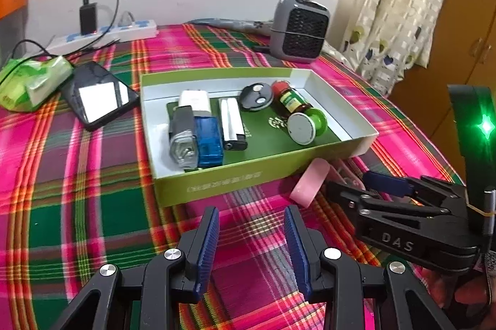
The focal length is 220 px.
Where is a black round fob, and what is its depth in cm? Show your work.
Location: (255, 97)
Edge pixels: (239, 102), (272, 92)
Size in the image = sqrt((272 - 239)^2 + (102 - 92)^2) = 34 px
Real size ≈ 4.1 cm
Distance from the camera = focal length * real size / size in the image = 220 * 4.1 / 34 = 26.5 cm
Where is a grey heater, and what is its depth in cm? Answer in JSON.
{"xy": [301, 21], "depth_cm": 34.4}
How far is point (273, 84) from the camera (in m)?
0.264
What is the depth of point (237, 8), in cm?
52.5
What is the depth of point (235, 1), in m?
0.506
